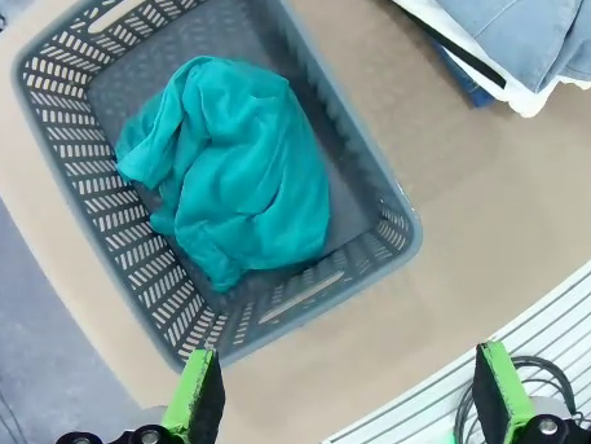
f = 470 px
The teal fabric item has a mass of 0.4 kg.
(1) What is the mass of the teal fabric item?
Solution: 0.4 kg
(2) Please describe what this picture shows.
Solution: A teal cloth lies in a grey slotted plastic basket on a tan surface, with a stack of clothing at the upper right and green-and-black gripper fingers at the lower edge.
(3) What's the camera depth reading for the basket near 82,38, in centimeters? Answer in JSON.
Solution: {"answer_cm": 36.0}
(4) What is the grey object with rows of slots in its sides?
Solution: A plastic laundry basket.
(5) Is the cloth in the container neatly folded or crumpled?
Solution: The cloth is crumpled.
